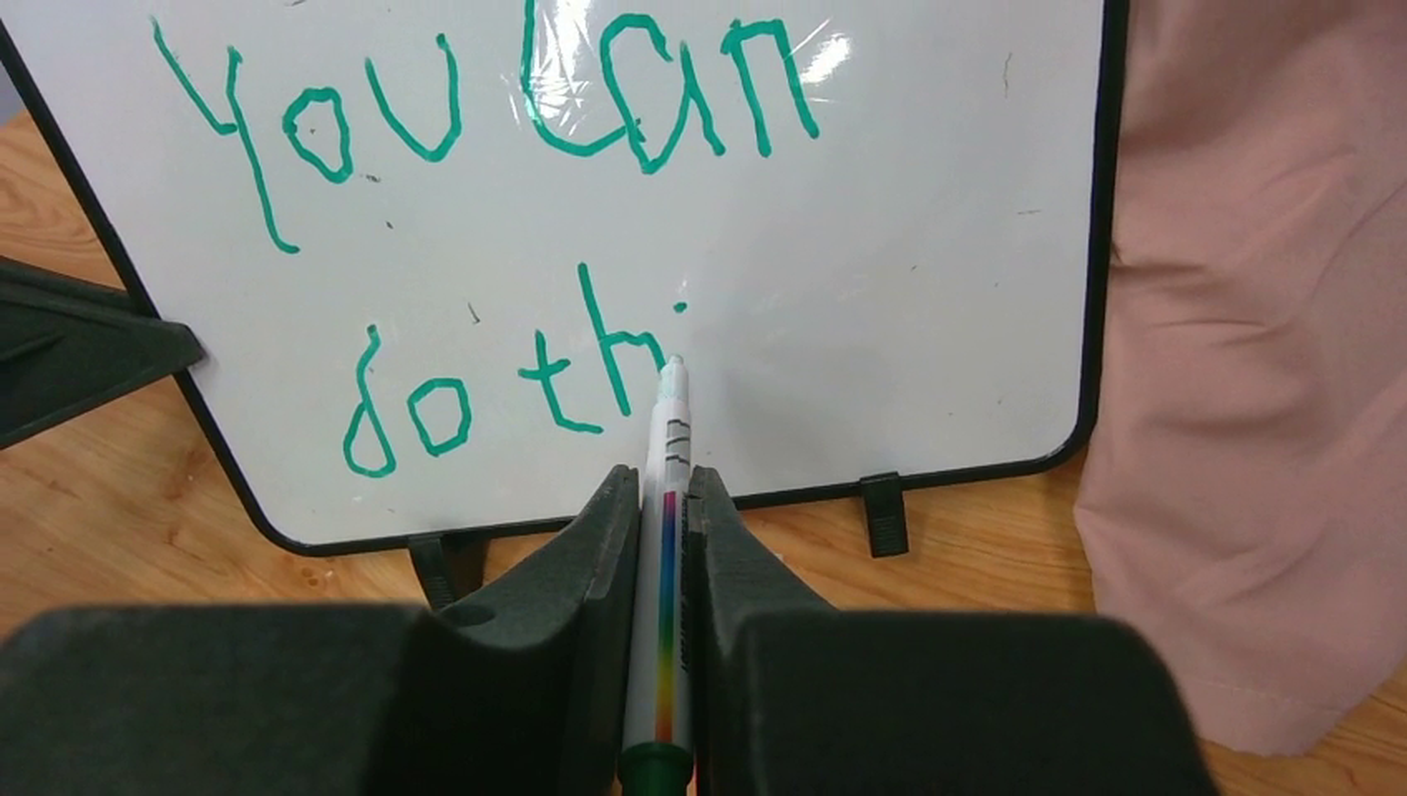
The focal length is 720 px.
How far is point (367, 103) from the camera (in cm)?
19.8
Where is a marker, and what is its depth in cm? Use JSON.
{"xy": [657, 750], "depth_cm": 8.3}
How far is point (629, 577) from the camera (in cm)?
10.4
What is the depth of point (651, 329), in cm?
22.2
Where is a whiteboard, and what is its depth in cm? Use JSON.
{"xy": [457, 206], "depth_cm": 20.9}
